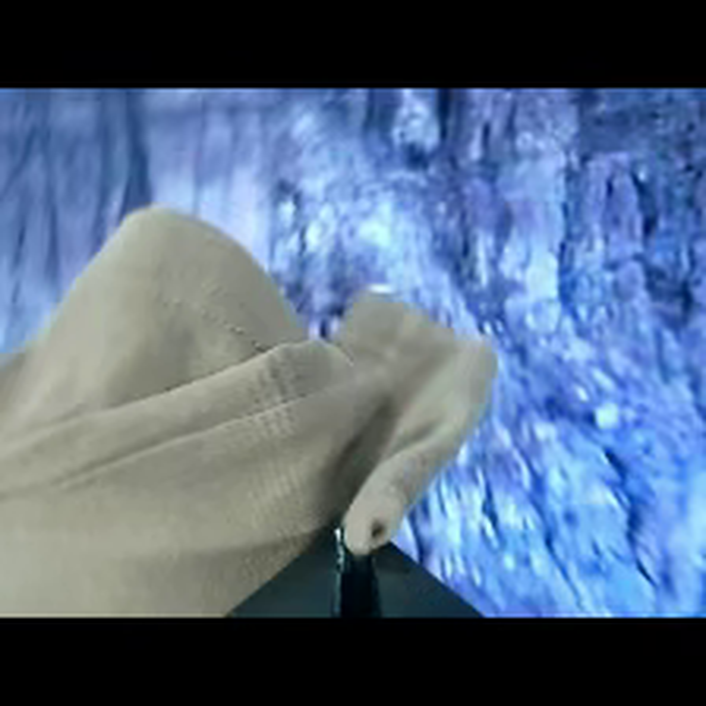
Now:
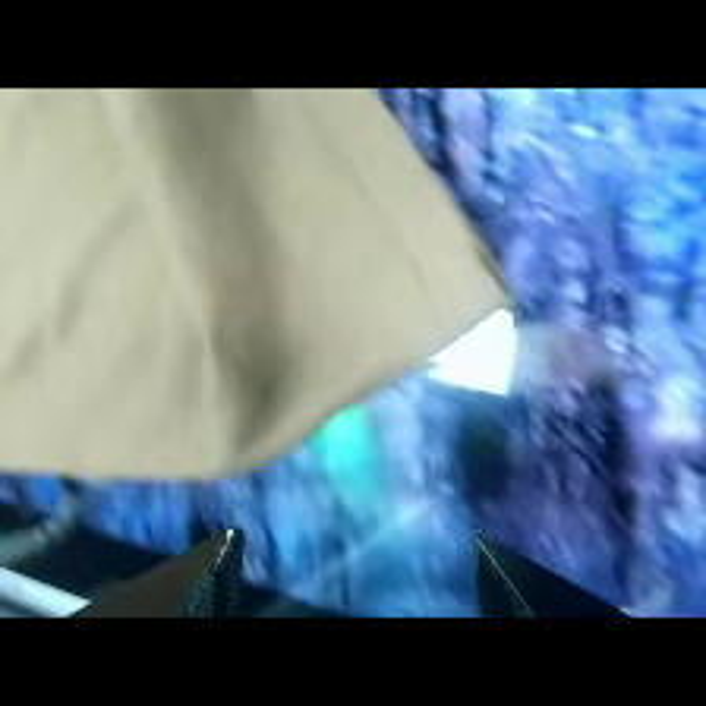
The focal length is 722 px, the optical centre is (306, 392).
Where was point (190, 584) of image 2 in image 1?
on the gripper
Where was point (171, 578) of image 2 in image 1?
on the gripper
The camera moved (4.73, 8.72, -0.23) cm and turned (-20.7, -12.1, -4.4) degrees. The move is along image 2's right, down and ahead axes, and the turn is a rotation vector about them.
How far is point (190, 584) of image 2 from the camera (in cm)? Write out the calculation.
In image 1: it moves with the camera, so can't triangulate
Depth by eye ~ 15.4 cm
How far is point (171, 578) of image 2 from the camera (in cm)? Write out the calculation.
In image 1: it moves with the camera, so can't triangulate
Depth by eye ~ 15.5 cm
